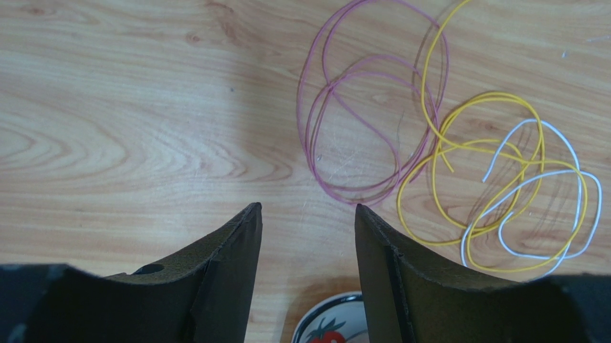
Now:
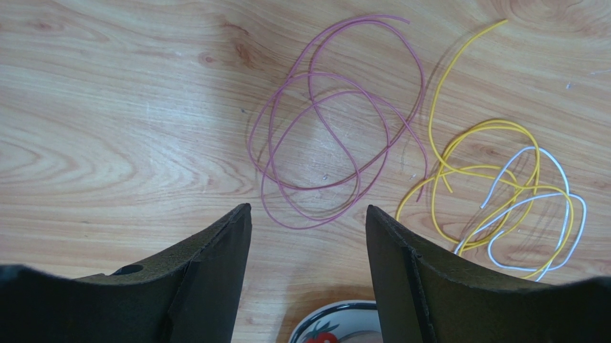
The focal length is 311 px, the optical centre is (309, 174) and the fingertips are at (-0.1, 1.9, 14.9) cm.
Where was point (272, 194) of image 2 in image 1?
[267, 177]
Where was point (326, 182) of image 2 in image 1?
[321, 163]
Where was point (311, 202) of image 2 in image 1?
[307, 185]
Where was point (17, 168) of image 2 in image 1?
[12, 154]
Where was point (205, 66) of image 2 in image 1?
[193, 46]
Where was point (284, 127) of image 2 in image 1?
[273, 106]
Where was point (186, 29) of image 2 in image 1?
[173, 9]
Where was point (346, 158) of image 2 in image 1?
[340, 137]
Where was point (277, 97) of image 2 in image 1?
[264, 75]
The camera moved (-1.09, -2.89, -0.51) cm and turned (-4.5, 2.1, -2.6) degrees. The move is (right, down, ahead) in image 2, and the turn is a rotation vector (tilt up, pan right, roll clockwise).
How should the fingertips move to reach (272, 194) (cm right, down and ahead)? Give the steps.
Same point in image 1: (267, 177)
Lens distortion: small
Without the rotation = (267, 177) rotated by (4.5, -2.1, 2.6) degrees = (256, 150)
Shift in y = 150 - 194 = -44 px
Pixels from centre = 150 - 174 = -24 px
Depth = (focal length · move down - pixels from centre · move ahead) / shift = (311 · (-2.89) - (-24) · (-0.51)) / (-44) = (-898.79 - 12.24) / (-44) = -911.03 / (-44) = 20.7 cm
Right of the camera = (x - centre x) · depth / focal length = (272 - 309) · 20.7 / 311 = -2.5 cm
Down from the camera = (y - centre y) · depth / focal length = (194 - 174) · 20.7 / 311 = 1.3 cm
Offset = (right, down, depth) - fingertips = (-2.5, 1.3, 20.7) - (-0.1, 1.9, 14.9) = (-2.4, -0.6, 5.8) cm
Between the fingers? no
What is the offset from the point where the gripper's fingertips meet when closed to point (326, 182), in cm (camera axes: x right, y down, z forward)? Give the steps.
Same point in image 1: (321, 163)
Lens distortion: small
Without the rotation = (321, 163) rotated by (4.5, -2.1, 2.6) degrees = (311, 139)
Shift in y = 139 - 182 = -43 px
Pixels from centre = 139 - 174 = -35 px
Depth = (focal length · move down - pixels from centre · move ahead) / shift = (311 · (-2.89) - (-35) · (-0.51)) / (-43) = (-898.79 - 17.85) / (-43) = -916.64 / (-43) = 21.3 cm
Right of the camera = (x - centre x) · depth / focal length = (326 - 309) · 21.3 / 311 = 1.2 cm
Down from the camera = (y - centre y) · depth / focal length = (182 - 174) · 21.3 / 311 = 0.5 cm
Offset = (right, down, depth) - fingertips = (1.2, 0.5, 21.3) - (-0.1, 1.9, 14.9) = (1.3, -1.4, 6.4) cm
Between the fingers? no
